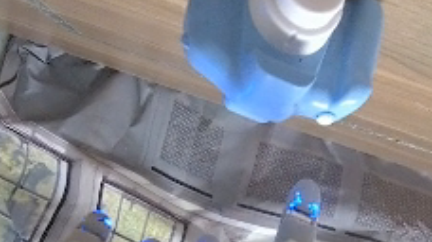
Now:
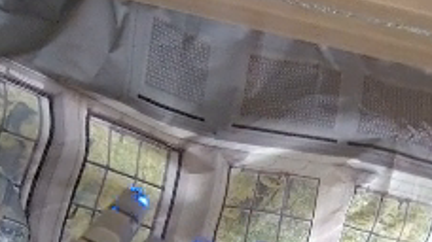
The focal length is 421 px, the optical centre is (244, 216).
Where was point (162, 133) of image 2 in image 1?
[170, 204]
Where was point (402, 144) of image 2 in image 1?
[397, 239]
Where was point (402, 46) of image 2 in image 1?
[401, 154]
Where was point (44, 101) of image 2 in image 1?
[63, 164]
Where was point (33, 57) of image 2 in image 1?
[59, 125]
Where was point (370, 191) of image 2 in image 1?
out of view
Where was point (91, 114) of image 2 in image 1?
[106, 181]
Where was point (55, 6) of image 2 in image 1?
[85, 81]
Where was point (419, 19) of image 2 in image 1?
[417, 140]
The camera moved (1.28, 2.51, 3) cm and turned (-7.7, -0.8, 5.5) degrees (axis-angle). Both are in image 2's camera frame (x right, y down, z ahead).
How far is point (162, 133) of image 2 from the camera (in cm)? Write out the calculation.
Same point in image 1: (170, 204)
Lens distortion: small, but non-square pixels can throw off triangulation
Estimated depth ≈ 75.1 cm
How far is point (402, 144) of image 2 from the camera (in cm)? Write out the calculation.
Same point in image 1: (397, 239)
Lens distortion: small, but non-square pixels can throw off triangulation
Estimated depth ≈ 73.7 cm
